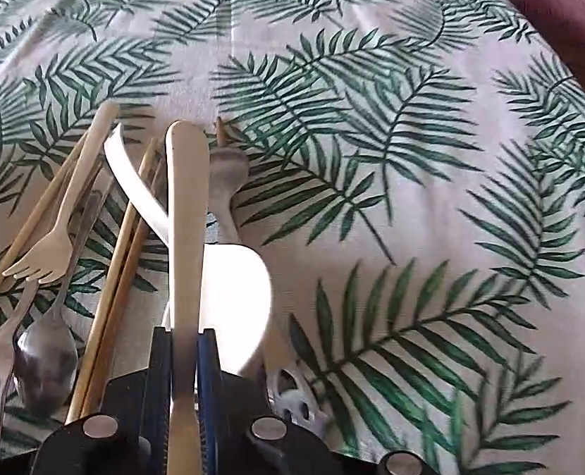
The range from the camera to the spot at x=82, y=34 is 32.3 cm.
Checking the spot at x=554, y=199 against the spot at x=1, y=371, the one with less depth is the spot at x=1, y=371.
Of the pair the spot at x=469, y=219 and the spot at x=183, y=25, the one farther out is the spot at x=183, y=25.
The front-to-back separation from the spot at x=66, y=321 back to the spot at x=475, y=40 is 14.8 cm.
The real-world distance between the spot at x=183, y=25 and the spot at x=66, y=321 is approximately 26.1 cm.
